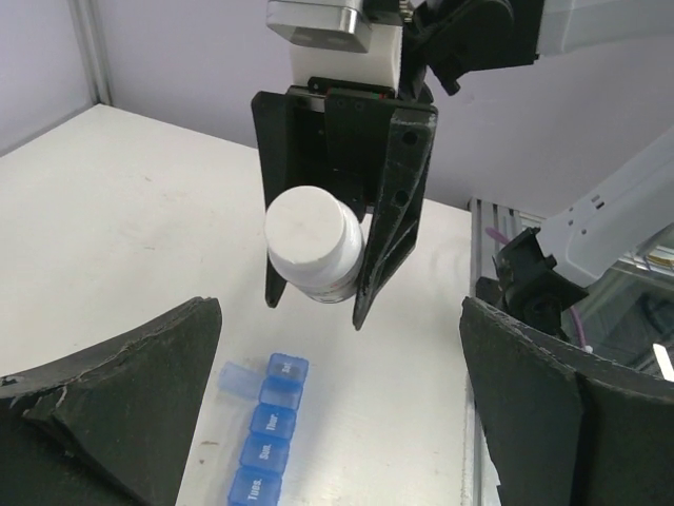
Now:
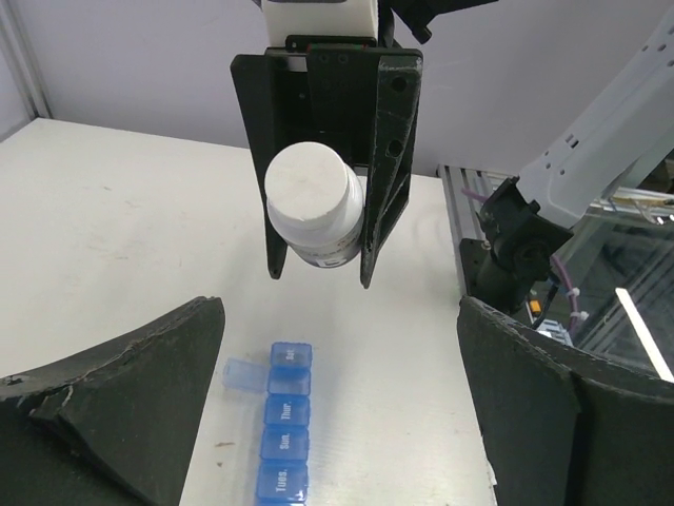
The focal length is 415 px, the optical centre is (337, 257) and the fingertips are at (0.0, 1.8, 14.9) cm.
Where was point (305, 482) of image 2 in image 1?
[278, 495]
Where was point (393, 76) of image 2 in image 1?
[404, 130]
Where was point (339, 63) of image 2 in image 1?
[355, 110]
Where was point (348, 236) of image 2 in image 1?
[341, 280]
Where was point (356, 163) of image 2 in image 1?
[369, 202]
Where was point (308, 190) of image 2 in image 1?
[303, 234]
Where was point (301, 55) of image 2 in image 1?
[321, 97]
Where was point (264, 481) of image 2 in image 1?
[239, 486]
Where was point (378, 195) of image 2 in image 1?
[379, 242]
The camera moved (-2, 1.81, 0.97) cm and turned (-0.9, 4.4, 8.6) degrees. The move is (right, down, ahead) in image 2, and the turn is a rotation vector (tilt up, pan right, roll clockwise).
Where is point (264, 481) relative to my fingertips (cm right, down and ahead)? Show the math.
Match in image 1: (239, 486)
Lens distortion: small
Without the rotation = (239, 486) rotated by (0.9, -4.4, -8.6) degrees = (241, 496)
Parallax in x = 241 - 264 = -23 px
Pixels from centre = 241 - 337 = -96 px
Depth = (focal length * move right - pixels from centre * move ahead) / parallax = (415 * (-2) - (-96) * 0.97) / (-23) = (-830 - (-93.12)) / (-23) = -736.88 / (-23) = 32.0 cm
Right of the camera ~ -5.7 cm
Down from the camera ~ 17.5 cm
Offset = (right, down, depth) - fingertips = (-5.7, 17.5, 32.0) - (0.0, 1.8, 14.9) = (-5.7, 15.7, 17.1) cm
Between the fingers? no
